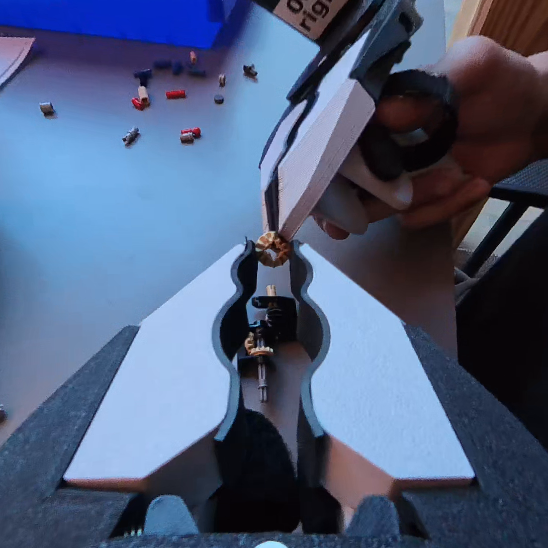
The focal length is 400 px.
Operator: Give me the depth of the point at 478,148. Answer in a sentence.
Robot: The distance from the camera to the point at 478,148 is 230 millimeters.
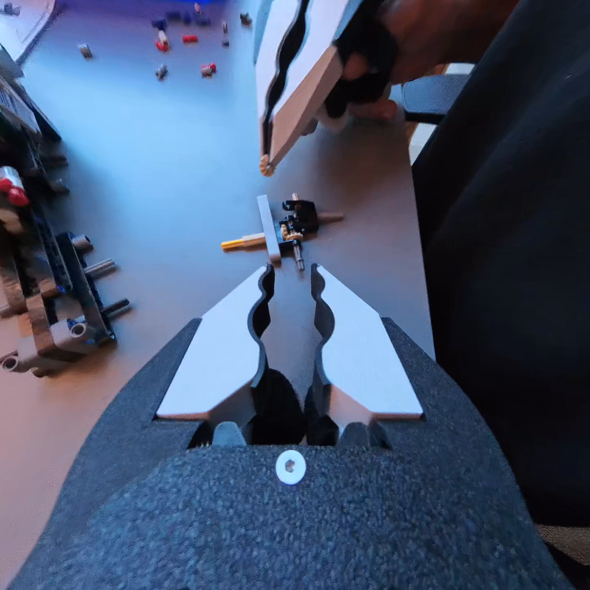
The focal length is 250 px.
Operator: Give me the depth of the point at 268,219. Answer in a sentence.
Robot: The distance from the camera to the point at 268,219 is 178 millimeters.
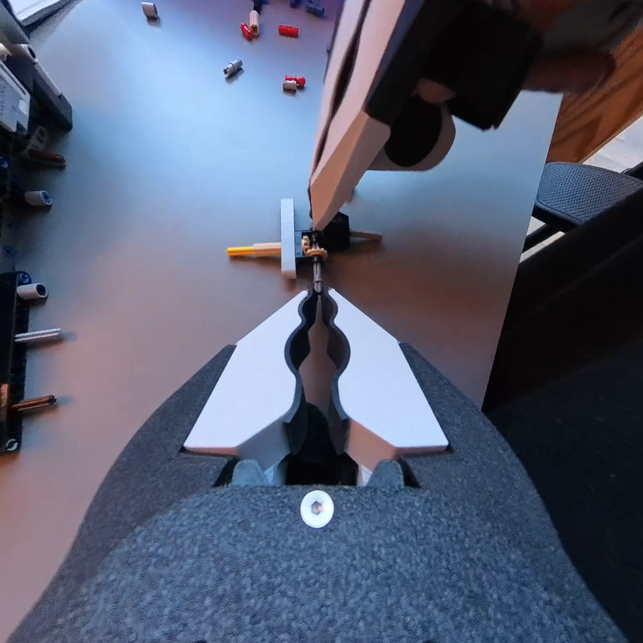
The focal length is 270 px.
Operator: Give me the depth of the point at 378,607. Answer in a sentence.
Robot: The distance from the camera to the point at 378,607 is 39 millimeters.
